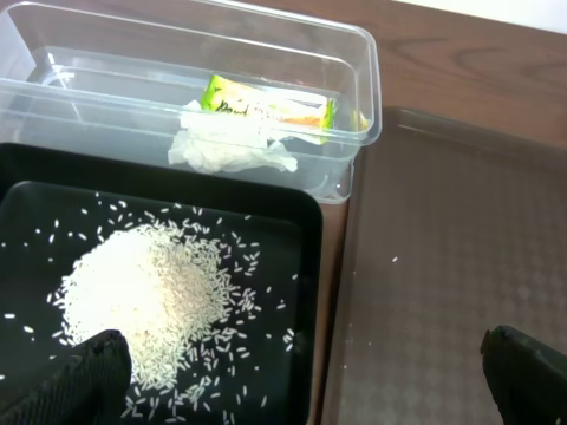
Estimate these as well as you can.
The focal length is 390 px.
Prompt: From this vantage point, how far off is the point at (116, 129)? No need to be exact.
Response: around 11 in

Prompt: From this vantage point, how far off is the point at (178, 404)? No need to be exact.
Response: around 11 in

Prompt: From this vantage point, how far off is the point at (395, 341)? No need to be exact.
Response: around 12 in

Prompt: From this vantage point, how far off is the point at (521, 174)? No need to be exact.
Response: around 16 in

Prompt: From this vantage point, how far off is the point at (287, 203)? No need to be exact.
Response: around 13 in

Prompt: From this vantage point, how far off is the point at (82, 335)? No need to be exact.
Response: around 11 in

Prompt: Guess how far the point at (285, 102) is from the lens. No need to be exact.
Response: around 16 in

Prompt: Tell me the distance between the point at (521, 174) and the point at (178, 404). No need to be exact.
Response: around 16 in

